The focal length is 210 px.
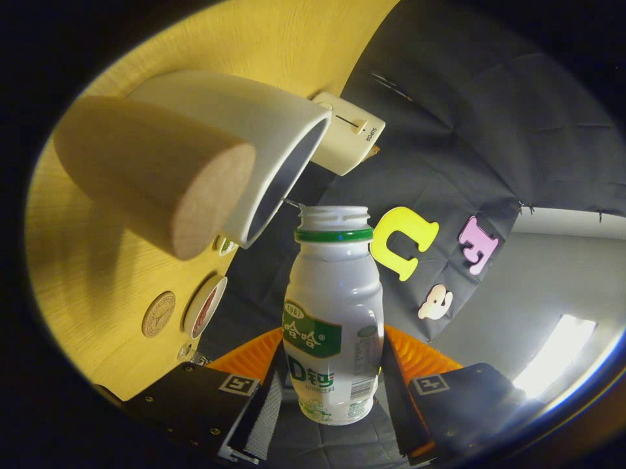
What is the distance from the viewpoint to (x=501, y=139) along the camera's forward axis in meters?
0.595

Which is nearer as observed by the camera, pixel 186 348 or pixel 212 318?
pixel 186 348

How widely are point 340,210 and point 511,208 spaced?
137.7cm

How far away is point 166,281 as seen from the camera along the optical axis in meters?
0.243

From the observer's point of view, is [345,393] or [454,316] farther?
[454,316]

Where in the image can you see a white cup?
(255, 137)

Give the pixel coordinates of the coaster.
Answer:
[158, 313]

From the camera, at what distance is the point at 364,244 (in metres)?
0.096

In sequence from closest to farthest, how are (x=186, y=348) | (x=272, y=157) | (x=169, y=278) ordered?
(x=272, y=157)
(x=169, y=278)
(x=186, y=348)

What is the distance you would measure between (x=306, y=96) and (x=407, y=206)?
664 mm

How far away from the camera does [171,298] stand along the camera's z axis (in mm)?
273

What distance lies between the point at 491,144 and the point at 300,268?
1166 millimetres

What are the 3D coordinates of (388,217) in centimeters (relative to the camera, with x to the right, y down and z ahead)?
(30.8, -8.0, 83.2)

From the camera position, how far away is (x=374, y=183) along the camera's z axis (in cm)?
80.6

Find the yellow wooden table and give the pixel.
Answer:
(91, 299)

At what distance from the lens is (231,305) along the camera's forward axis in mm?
826

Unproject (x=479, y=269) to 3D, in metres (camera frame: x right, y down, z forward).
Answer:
(0.910, 0.214, 0.901)

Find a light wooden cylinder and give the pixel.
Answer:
(157,176)

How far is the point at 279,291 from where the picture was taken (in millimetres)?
839

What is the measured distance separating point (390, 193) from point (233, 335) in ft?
3.296

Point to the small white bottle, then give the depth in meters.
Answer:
[333, 312], 0.087 meters

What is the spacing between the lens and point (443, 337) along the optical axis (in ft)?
3.142
